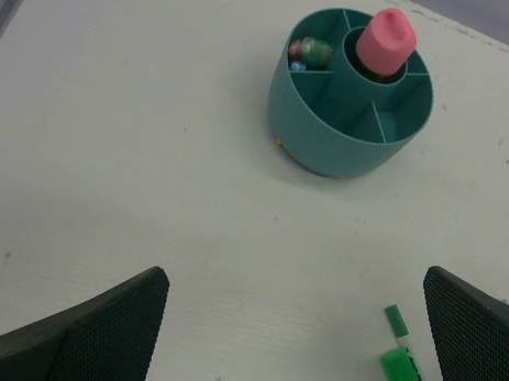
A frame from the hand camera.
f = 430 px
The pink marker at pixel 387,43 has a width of 4.0 cm.
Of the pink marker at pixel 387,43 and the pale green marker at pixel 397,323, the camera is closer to the pink marker.
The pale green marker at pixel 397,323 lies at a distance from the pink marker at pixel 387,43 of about 25.4 cm.
